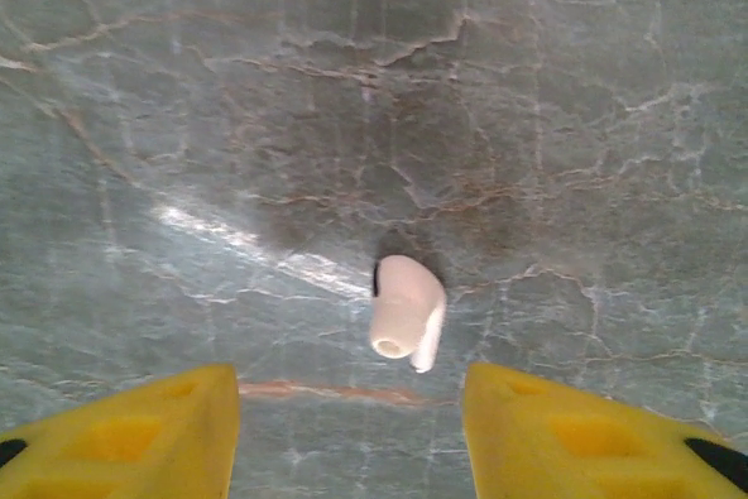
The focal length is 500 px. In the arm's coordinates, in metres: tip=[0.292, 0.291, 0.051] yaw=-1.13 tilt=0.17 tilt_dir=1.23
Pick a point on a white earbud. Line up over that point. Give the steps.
White earbud: pixel (410, 300)
Where the gripper would land: (366, 300)
Offset right in the picture ≈ 0.011 m
Offset up in the picture ≈ 0.008 m
Picture right, in the arm's axes = (cos(yaw), sin(yaw)) = (cos(-1.13), sin(-1.13)) = (0.427, -0.904)
Picture up, in the arm's axes = (-sin(yaw), cos(yaw)) = (0.904, 0.427)
Move = offset right · picture right + offset up · picture up = 0.011 · (0.427, -0.904) + 0.008 · (0.904, 0.427) = (0.012, -0.007) m
Goal = tip + move = (0.292, 0.291) + (0.012, -0.007) = (0.304, 0.284) m
Length of the move = √(0.012² + (-0.007)²) = 0.014 m
Lined up already (within 0.02 m)? 0.014 < 0.02, so yes
